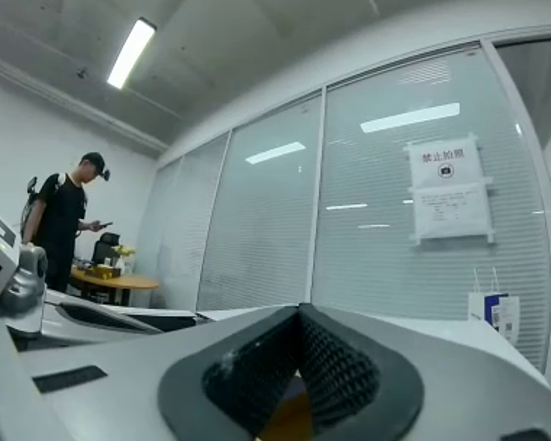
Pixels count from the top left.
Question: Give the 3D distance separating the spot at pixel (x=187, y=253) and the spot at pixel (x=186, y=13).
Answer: 2.71 metres or so.

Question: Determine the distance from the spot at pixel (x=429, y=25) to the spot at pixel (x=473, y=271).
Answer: Roughly 1.53 metres.

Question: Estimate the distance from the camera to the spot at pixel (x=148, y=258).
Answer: About 2.79 metres.

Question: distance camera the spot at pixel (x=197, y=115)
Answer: Estimated at 2.88 metres.

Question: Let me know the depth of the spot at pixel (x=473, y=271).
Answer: The spot at pixel (x=473, y=271) sits about 0.64 metres away.

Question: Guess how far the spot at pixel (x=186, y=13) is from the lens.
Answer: About 1.87 metres.

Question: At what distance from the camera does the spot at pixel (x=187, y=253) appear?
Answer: Depth: 2.07 metres.

